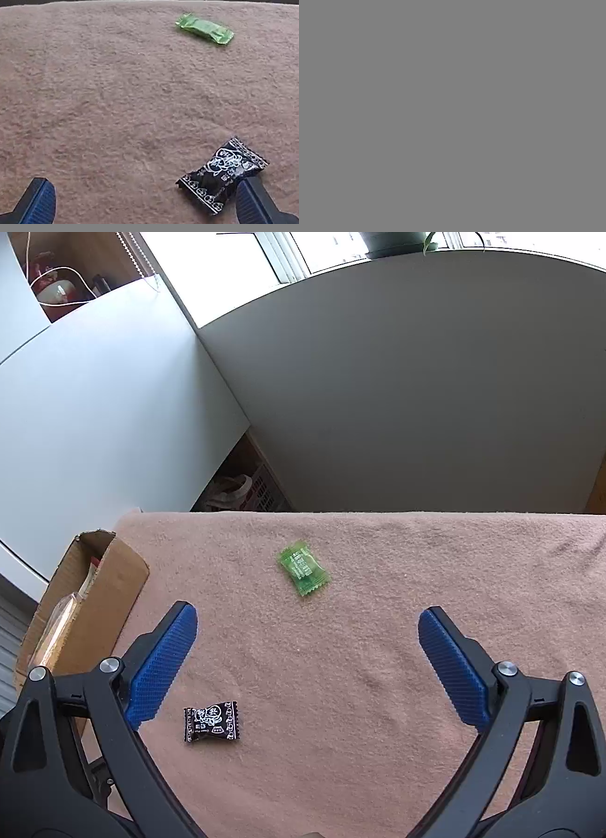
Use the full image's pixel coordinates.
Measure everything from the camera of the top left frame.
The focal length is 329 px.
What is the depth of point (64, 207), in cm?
16.1
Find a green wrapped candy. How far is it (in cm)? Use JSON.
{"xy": [204, 29], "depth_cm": 27.4}
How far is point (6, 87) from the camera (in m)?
0.217
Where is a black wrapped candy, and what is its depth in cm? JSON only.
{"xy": [221, 176], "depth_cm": 17.3}
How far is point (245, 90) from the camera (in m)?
0.232
